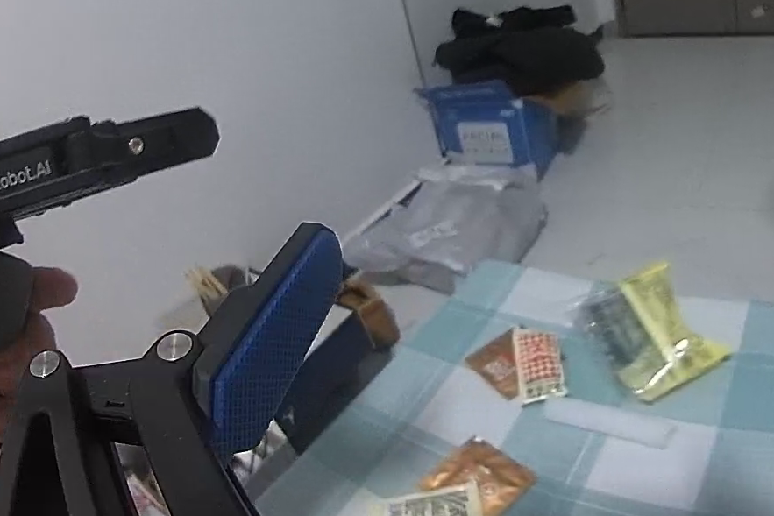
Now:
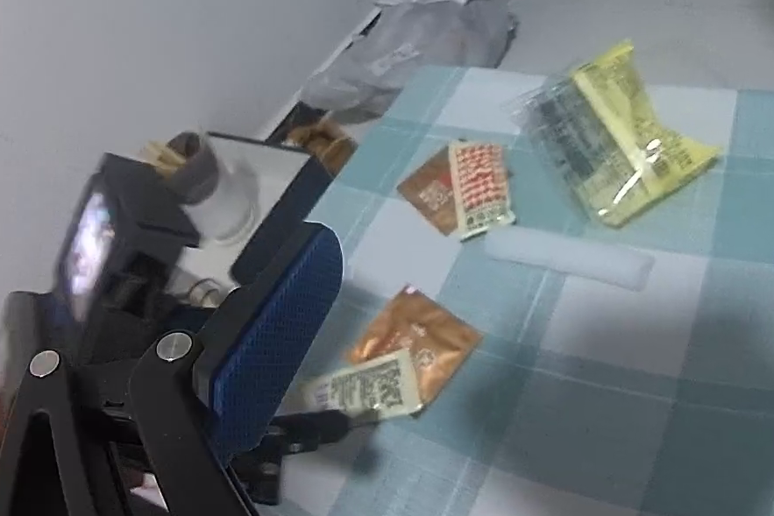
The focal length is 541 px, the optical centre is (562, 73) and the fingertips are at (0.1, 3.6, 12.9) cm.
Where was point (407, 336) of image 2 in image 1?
[474, 473]
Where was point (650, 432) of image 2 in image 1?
out of view
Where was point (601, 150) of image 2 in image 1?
[640, 345]
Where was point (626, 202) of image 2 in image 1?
[658, 385]
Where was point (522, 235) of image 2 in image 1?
[573, 404]
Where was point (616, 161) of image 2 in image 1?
[652, 354]
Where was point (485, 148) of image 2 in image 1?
[543, 336]
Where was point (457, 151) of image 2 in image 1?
[519, 335]
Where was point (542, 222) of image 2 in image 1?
[588, 396]
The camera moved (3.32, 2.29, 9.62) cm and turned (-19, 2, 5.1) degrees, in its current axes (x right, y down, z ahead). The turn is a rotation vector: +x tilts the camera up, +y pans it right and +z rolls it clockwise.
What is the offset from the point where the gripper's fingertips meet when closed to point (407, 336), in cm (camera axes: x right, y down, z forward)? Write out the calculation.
Match in image 1: (474, 473)
Lens distortion: too large to triangulate
Depth by eye: about 26.1 cm
Right of the camera: about -8.4 cm
Down from the camera: about 14.4 cm
Offset = (right, down, depth) - fingertips = (-8.4, 14.4, 26.1) - (0.1, 3.6, 12.9) = (-8.5, 10.8, 13.2) cm
Between the fingers? no
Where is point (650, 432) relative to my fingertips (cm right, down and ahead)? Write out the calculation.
Match in image 1: out of view, so can't triangulate
Depth by eye: about 20.0 cm
Right of the camera: about 3.9 cm
Down from the camera: about 16.0 cm
Offset = (right, down, depth) - fingertips = (3.9, 16.0, 20.0) - (0.1, 3.6, 12.9) = (3.8, 12.4, 7.1) cm
Between the fingers? no
